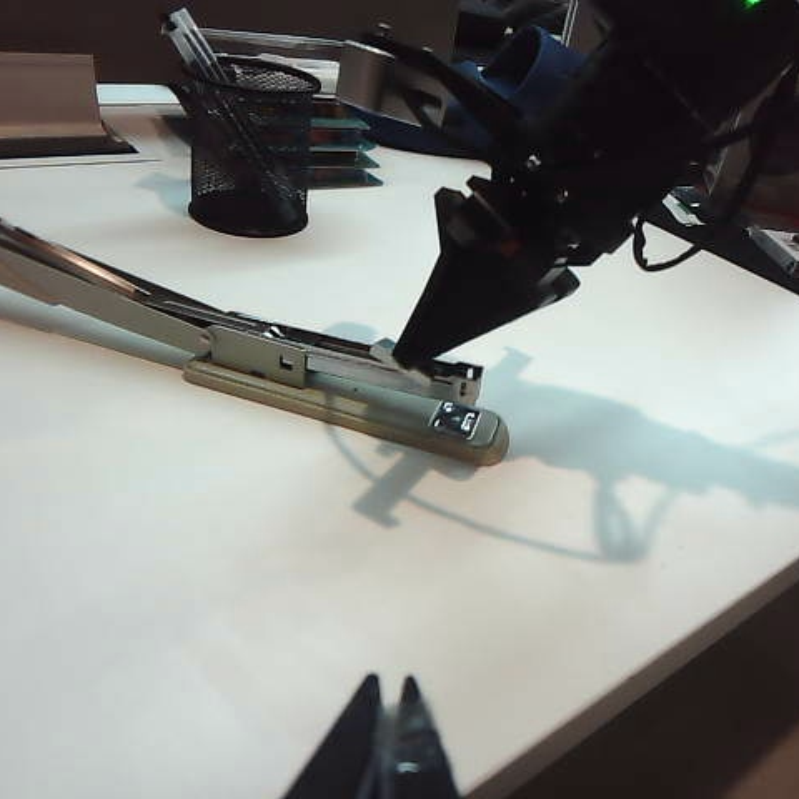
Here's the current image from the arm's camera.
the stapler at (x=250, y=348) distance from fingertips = 0.294 m
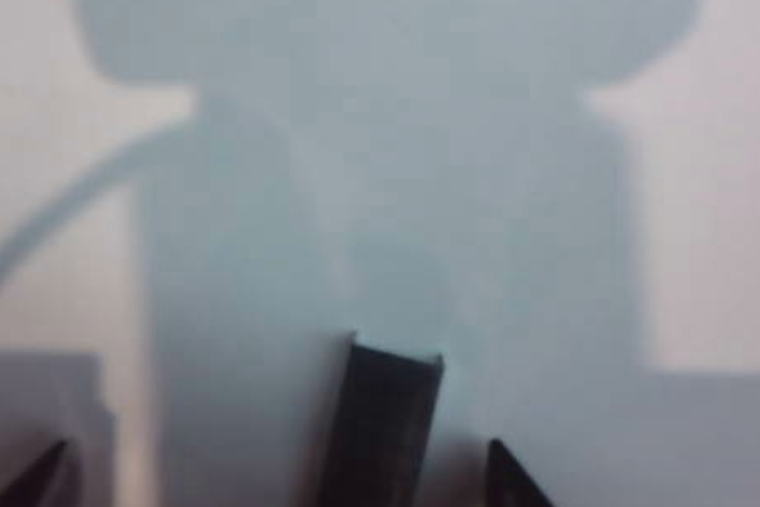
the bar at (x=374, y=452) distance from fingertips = 0.013 m
